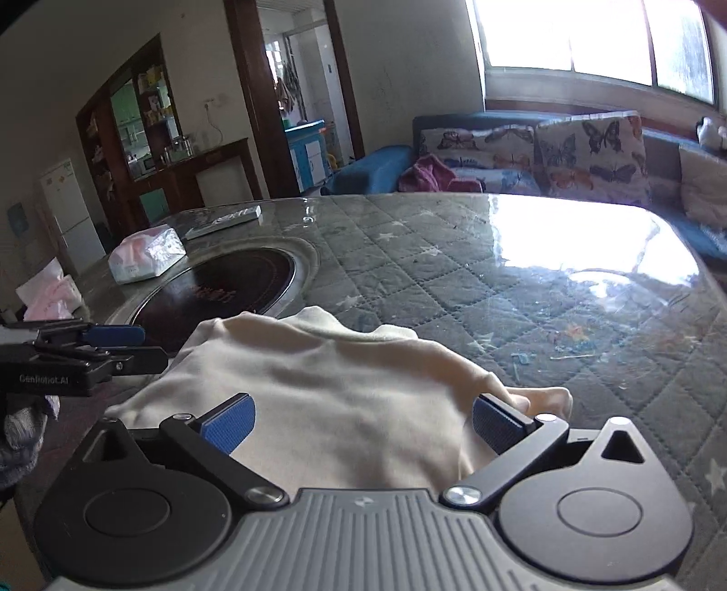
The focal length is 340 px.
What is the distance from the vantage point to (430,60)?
146.8cm

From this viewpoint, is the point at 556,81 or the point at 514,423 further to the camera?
the point at 556,81

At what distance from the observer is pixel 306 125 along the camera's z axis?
2.887m

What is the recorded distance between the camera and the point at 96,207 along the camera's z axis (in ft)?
11.125

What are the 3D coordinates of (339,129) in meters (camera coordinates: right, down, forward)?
(-0.305, -2.387, 3.846)

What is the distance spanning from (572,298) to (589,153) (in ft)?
5.069

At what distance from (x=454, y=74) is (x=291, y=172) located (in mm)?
1515

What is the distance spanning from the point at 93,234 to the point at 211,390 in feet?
14.790

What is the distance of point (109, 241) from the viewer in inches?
141.93

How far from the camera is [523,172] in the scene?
1410mm

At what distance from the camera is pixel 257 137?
7.128 feet

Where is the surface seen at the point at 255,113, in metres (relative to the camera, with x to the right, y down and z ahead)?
(-0.789, -1.481, 2.051)

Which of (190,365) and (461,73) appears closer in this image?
(190,365)

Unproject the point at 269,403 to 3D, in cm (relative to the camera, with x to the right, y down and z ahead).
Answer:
(-5.9, 5.4, 20.0)

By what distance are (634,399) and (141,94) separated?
3886mm

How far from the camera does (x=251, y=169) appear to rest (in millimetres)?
2339

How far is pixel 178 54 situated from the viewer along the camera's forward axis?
183.0 centimetres

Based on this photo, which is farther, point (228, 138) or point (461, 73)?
point (228, 138)

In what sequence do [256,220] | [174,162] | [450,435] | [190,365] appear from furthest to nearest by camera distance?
[174,162], [256,220], [190,365], [450,435]

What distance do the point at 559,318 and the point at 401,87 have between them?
6.313 feet

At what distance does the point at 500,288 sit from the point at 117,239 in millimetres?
4929

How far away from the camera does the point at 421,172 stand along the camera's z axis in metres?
1.385

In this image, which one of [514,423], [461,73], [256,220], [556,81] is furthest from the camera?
[556,81]
